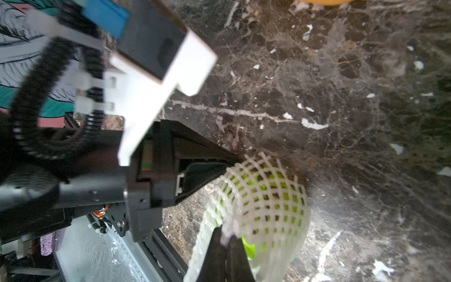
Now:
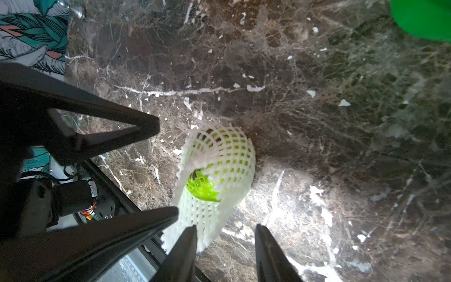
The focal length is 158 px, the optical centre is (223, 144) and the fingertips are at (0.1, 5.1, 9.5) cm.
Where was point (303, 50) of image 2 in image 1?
[393, 89]
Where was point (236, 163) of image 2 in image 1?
[287, 221]
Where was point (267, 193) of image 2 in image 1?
[314, 251]
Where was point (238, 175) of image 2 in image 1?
[289, 238]
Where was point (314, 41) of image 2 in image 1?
[414, 81]
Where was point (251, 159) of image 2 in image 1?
[304, 215]
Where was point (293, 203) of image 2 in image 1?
[347, 272]
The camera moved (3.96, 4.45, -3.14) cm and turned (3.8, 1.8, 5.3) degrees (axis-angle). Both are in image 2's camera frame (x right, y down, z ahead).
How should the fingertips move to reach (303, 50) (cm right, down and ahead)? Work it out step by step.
Same point in image 1: (393, 89)
Lens distortion: small
With the camera's turn undone = (393, 89) rotated by (-3.8, -1.8, -5.3) degrees = (374, 88)
Disparity in x = 374 - 303 = 71 px
Pixels from centre = 374 - 223 = 151 px
Depth = (focal length × move right - pixels from centre × move ahead) / disparity = (158 × 3.96 - 151 × (-3.14)) / 71 = (625.68 - (-474.14)) / 71 = 1099.82 / 71 = 15.5 cm
Right of the camera ≈ 7.8 cm
Down from the camera ≈ -8.7 cm
From the fingertips = (right, down, depth) - fingertips = (7.8, -8.7, 15.5) - (0.1, 5.1, 9.5) = (7.7, -13.8, 6.0) cm
Between the fingers? no
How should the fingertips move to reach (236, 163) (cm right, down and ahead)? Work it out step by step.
Same point in image 1: (287, 221)
Lens distortion: small
With the camera's turn undone = (287, 221) rotated by (-3.8, -1.8, -5.3) degrees = (291, 227)
Disparity in y = 227 - 163 = 64 px
Pixels from centre = 227 - 144 = 83 px
Depth = (focal length × move down - pixels from centre × move ahead) / disparity = (158 × 4.45 - 83 × (-3.14)) / 64 = (703.1 - (-260.62)) / 64 = 963.72 / 64 = 15.1 cm
Right of the camera ≈ 1.2 cm
Down from the camera ≈ 1.6 cm
From the fingertips = (right, down, depth) - fingertips = (1.2, 1.6, 15.1) - (0.1, 5.1, 9.5) = (1.1, -3.5, 5.6) cm
Between the fingers? no
